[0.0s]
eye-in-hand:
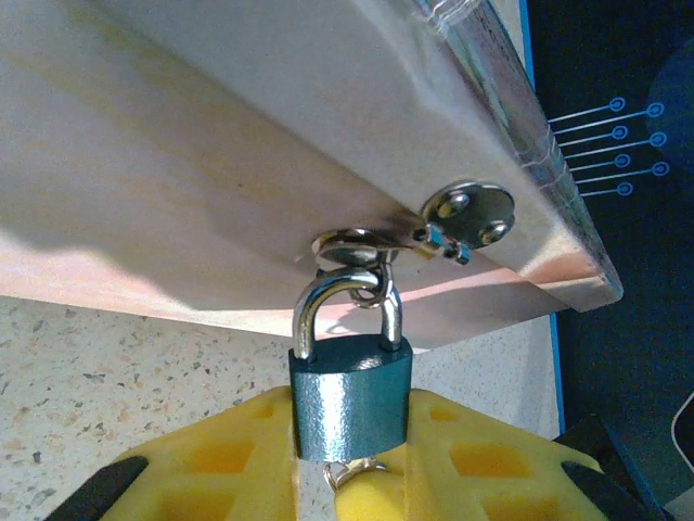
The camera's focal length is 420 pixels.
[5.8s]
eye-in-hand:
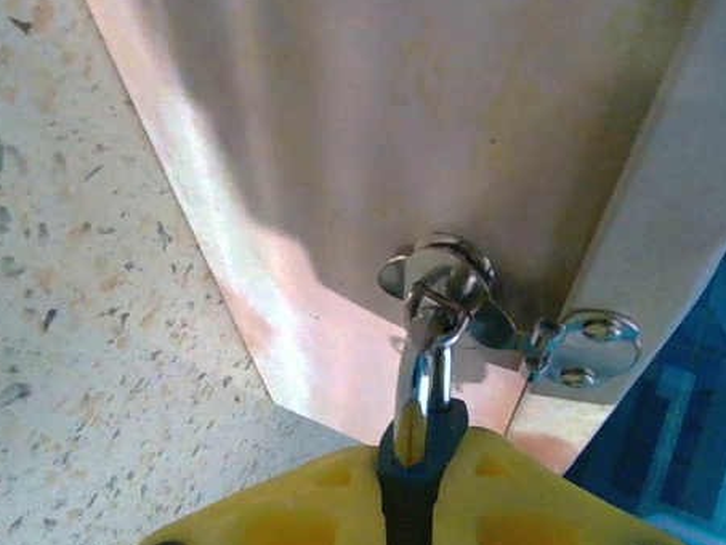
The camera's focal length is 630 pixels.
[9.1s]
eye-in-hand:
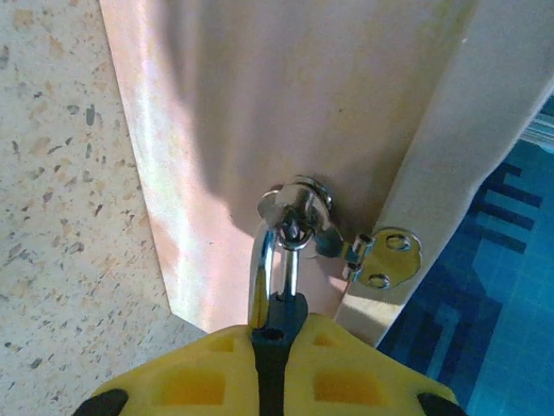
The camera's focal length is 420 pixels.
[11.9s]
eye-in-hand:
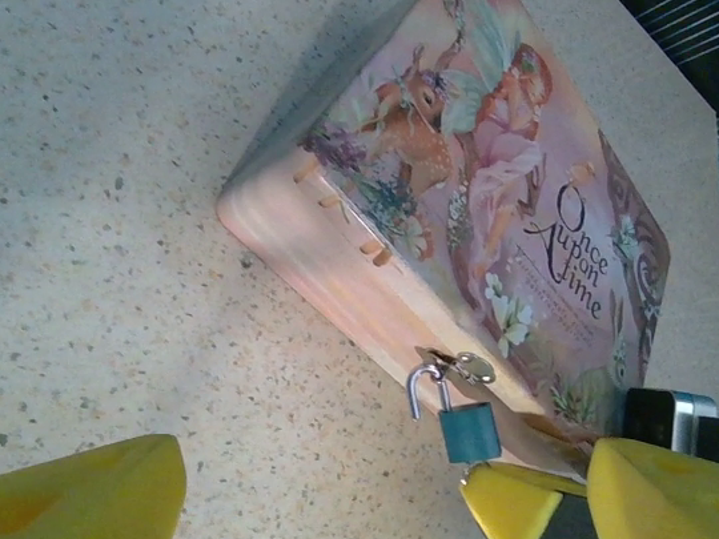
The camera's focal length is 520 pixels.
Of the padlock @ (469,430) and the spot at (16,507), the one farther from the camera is the padlock @ (469,430).
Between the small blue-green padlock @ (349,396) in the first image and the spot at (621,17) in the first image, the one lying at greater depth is the spot at (621,17) in the first image.
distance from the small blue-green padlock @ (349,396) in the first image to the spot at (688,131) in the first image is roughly 61.6 centimetres
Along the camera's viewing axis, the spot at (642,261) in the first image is 53.8 centimetres out.
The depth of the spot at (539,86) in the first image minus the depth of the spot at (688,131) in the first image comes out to 10.5 centimetres.
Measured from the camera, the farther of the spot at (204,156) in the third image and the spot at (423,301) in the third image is the spot at (423,301) in the third image.
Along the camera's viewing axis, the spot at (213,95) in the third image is 8.6 centimetres out.
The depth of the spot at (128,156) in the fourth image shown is 22.5 centimetres.
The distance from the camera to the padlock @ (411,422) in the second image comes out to 8.4 centimetres.
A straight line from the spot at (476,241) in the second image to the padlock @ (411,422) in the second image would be 2.6 centimetres long.
